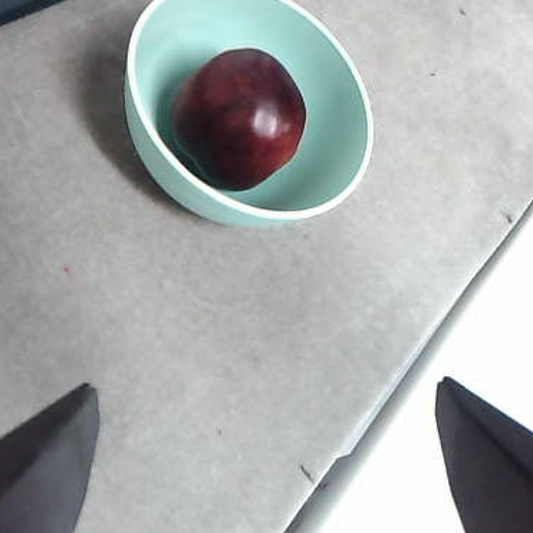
Compared with the fingertips, the bowl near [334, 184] sits off to the side by 2.9 centimeters right.
Compared with the fingertips, the plum sits off to the side by 1.4 centimeters left.
The up/down move of the end effector in its own frame that lines it up with the plum is 2.2 centimeters up.
